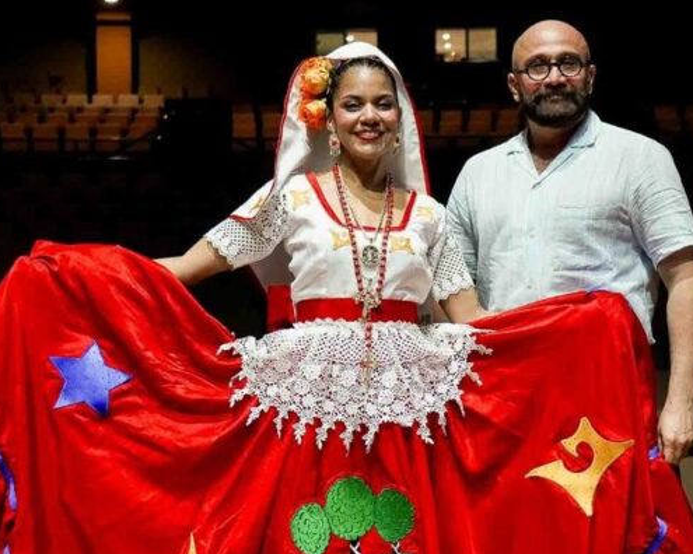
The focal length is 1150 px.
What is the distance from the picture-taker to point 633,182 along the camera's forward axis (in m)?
1.98

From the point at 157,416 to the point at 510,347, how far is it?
54 centimetres

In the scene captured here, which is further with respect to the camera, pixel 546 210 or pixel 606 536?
pixel 546 210

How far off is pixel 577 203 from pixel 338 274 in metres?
0.50

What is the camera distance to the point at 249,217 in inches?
71.4

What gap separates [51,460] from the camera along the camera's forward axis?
1.71 meters

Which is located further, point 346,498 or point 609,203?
point 609,203

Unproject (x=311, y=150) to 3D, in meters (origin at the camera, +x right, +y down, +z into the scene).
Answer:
(-0.05, -0.20, 1.86)

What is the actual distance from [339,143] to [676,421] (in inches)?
26.8

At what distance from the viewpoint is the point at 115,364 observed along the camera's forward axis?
5.74ft

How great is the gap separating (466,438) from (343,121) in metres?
0.52

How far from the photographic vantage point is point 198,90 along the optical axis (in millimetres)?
11779

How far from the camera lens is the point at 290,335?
1721 mm

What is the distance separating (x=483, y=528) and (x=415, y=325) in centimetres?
32

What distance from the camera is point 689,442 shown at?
1736mm

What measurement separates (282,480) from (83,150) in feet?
25.0

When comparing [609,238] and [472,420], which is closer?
[472,420]

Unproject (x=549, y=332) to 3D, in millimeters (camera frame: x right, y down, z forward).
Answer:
(306, 83, 1711)

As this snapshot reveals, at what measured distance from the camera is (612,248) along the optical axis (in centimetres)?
201

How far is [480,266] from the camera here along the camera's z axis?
2108 mm

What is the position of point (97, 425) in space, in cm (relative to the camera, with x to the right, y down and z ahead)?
(-36, 22, 171)
